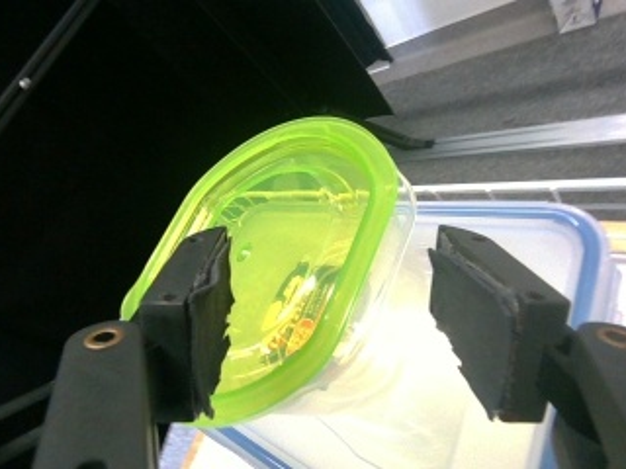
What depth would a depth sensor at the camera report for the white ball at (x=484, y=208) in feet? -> no white ball in view
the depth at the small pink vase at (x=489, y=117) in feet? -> not visible
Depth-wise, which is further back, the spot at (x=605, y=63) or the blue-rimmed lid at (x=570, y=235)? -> the spot at (x=605, y=63)
